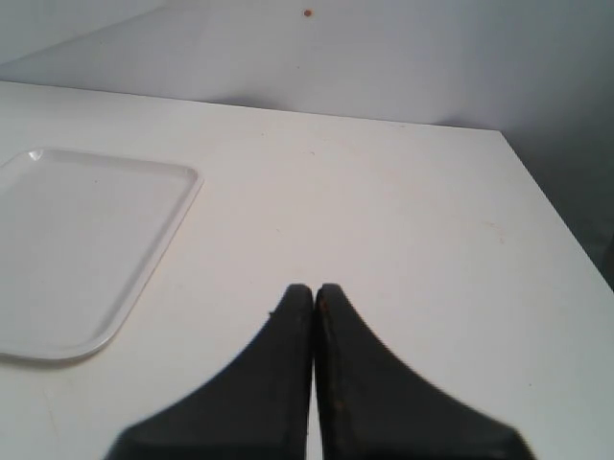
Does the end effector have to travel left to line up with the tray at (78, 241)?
yes

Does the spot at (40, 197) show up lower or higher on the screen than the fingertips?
higher

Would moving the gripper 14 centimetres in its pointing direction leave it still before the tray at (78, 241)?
yes

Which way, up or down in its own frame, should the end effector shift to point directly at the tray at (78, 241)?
down

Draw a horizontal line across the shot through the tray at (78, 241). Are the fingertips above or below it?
below

